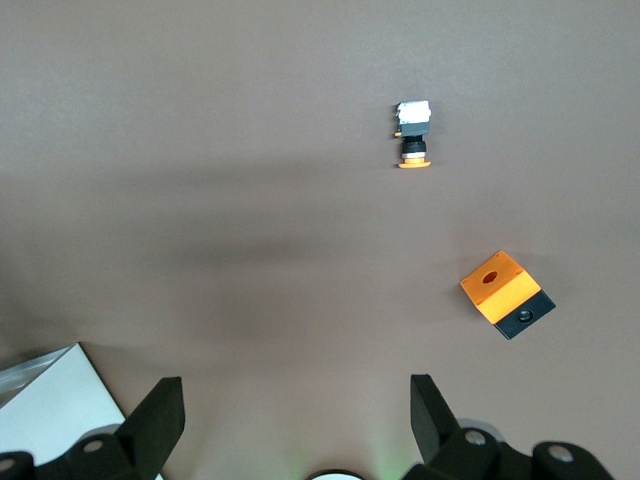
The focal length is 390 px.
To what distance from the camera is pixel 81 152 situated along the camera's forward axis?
511mm

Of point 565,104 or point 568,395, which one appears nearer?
point 565,104

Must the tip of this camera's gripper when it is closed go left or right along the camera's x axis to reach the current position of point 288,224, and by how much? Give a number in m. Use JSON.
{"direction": "left", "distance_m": 0.035}

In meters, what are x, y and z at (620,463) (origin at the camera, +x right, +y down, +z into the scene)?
(0.480, 0.358, 0.620)

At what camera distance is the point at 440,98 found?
46.3 centimetres

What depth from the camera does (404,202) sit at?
1.660 ft

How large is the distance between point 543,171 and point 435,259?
6.82 inches

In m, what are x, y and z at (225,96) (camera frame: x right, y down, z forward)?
(-0.120, -0.180, 0.477)

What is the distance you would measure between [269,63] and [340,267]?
276mm

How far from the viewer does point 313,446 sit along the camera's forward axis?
647 millimetres

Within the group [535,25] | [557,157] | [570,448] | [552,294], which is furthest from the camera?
[552,294]

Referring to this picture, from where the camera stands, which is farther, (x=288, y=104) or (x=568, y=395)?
(x=568, y=395)

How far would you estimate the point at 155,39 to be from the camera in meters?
0.461

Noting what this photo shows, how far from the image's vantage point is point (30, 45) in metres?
0.472

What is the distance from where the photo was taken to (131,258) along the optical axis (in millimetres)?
555

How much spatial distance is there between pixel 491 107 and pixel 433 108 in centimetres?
6.9

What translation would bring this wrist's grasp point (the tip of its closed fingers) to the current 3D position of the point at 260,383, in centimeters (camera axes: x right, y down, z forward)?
(-8.7, 16.5, 44.8)

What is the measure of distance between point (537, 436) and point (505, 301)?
310mm

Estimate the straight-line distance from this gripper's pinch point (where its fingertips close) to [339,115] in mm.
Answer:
381

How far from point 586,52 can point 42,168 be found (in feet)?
2.287

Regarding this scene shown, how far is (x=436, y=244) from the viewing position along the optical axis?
1.711 ft

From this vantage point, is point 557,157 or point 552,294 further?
point 552,294

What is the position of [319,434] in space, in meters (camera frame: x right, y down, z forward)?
(-0.005, 0.320, 0.638)

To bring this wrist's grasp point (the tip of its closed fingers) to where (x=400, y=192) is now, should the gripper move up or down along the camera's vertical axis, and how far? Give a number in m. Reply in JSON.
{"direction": "up", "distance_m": 0.123}

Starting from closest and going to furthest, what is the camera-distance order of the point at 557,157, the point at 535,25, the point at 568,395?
the point at 535,25
the point at 557,157
the point at 568,395

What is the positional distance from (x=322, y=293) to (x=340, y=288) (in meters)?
0.027

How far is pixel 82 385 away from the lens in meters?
0.580
